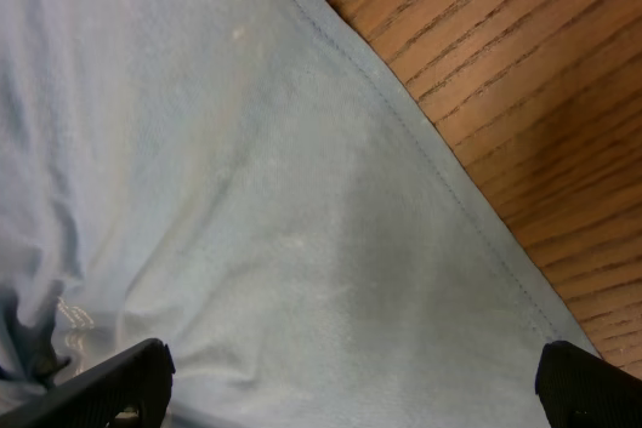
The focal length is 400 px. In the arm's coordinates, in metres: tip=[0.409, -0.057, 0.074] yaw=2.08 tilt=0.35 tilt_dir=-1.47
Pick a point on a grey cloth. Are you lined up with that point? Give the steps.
Grey cloth: at (229, 207)
Going straight down, the gripper lands at: (416, 246)
Offset right in the picture ≈ -0.095 m
Offset up in the picture ≈ 0.008 m
Picture right, in the arm's axes = (cos(yaw), sin(yaw)) = (cos(2.08), sin(2.08)) = (-0.487, 0.873)
Picture up, in the arm's axes = (-sin(yaw), cos(yaw)) = (-0.873, -0.487)
Move = offset right * picture right + offset up * picture up = -0.095 * (-0.487, 0.873) + 0.008 * (-0.873, -0.487) = (0.039, -0.087) m
Goal = tip + move = (0.409, -0.057) + (0.039, -0.087) = (0.448, -0.144) m
Length of the move = sqrt(0.039^2 + (-0.087)^2) = 0.095 m
Lined up (within 0.02 m)? 0.095 >= 0.02, so no
